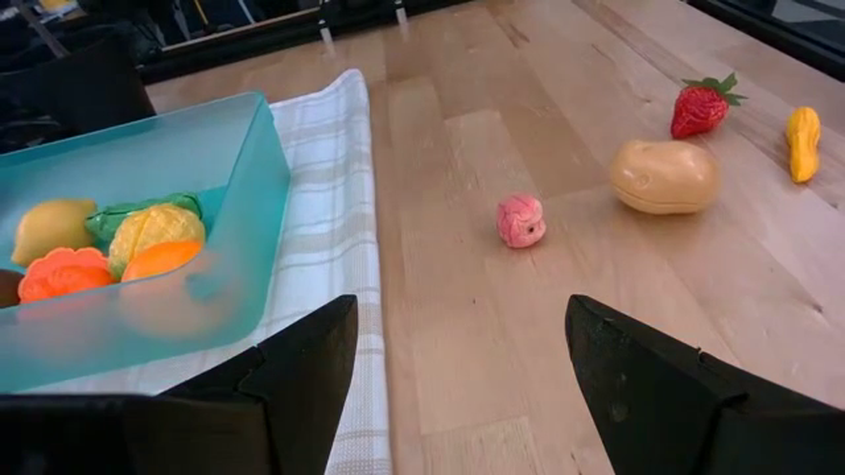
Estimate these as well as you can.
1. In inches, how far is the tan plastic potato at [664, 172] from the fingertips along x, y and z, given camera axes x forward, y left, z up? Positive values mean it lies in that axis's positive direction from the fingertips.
(4.5, -4.6, 2.2)
